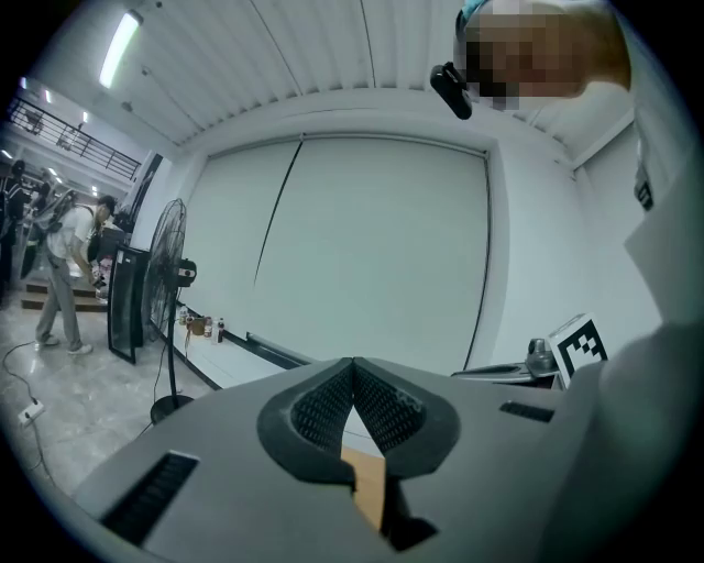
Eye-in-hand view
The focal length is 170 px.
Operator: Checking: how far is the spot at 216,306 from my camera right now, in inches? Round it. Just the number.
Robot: 54
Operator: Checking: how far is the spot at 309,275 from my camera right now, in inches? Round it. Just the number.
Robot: 48
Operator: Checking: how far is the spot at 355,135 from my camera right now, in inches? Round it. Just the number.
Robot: 50
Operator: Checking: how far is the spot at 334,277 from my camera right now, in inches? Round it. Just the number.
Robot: 46
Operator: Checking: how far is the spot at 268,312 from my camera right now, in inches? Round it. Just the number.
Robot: 49
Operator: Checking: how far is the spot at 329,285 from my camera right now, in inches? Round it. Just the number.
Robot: 47
